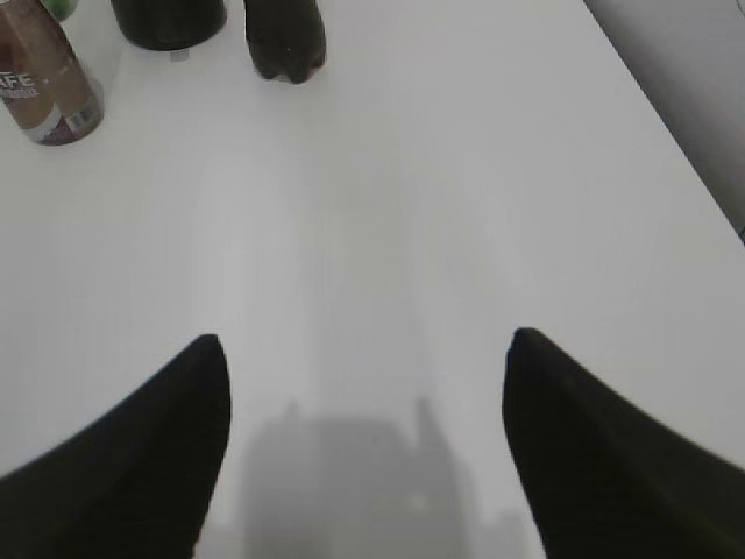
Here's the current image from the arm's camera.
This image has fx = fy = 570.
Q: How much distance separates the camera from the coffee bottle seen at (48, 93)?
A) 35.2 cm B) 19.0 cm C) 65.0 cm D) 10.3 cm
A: A)
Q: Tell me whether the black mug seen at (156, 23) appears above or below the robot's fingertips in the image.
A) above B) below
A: A)
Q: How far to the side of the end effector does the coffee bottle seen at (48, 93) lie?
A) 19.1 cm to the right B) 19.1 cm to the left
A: B)
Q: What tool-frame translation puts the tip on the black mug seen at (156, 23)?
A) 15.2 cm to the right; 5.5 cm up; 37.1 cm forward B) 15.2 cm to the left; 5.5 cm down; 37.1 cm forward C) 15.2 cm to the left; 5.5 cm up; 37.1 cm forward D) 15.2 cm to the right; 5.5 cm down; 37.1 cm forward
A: C)
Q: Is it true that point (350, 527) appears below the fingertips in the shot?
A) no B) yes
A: B)
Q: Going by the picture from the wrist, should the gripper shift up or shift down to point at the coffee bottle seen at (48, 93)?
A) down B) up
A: B)
